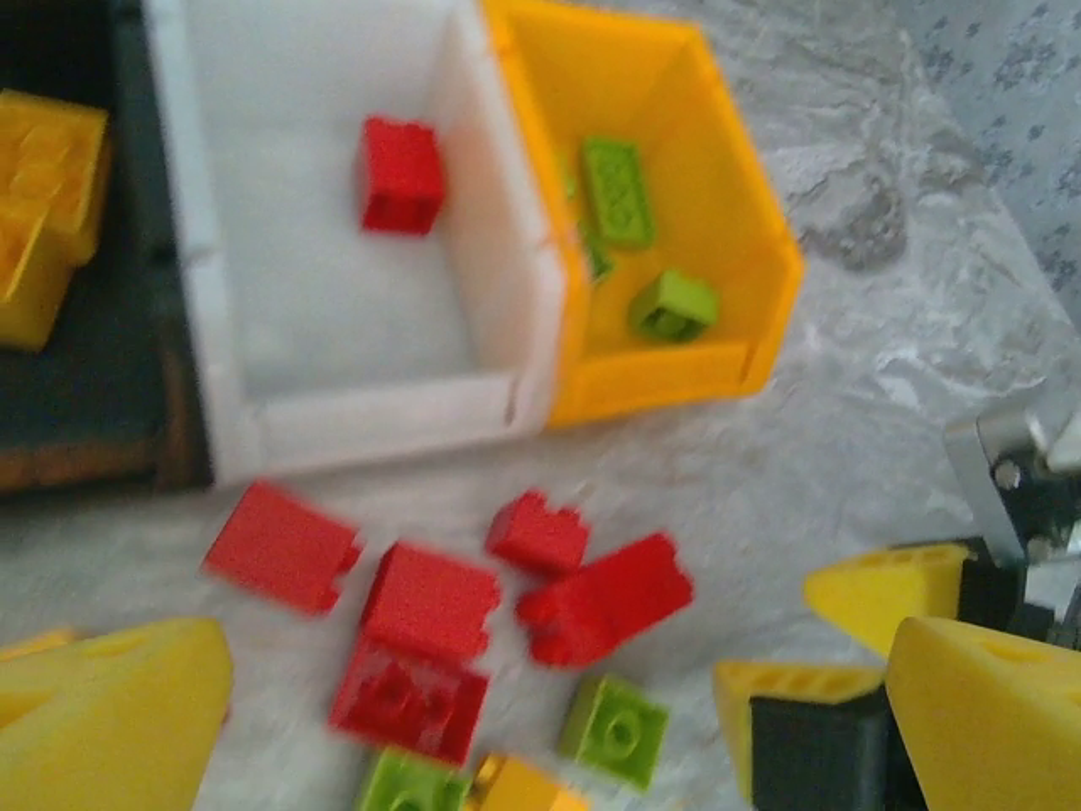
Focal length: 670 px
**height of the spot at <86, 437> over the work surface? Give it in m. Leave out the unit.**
0.043

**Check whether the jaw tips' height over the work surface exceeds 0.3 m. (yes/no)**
no

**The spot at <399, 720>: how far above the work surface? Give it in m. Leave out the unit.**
0.020

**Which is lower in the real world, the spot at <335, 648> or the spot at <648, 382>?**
spot at <335, 648>

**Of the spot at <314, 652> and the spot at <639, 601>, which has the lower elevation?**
spot at <314, 652>

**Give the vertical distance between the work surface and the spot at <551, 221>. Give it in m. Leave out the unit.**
0.078

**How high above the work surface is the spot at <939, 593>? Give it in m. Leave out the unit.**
0.090

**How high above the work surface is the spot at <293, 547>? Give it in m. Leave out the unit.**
0.031

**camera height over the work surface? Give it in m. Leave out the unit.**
0.265

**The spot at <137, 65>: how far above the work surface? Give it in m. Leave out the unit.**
0.077

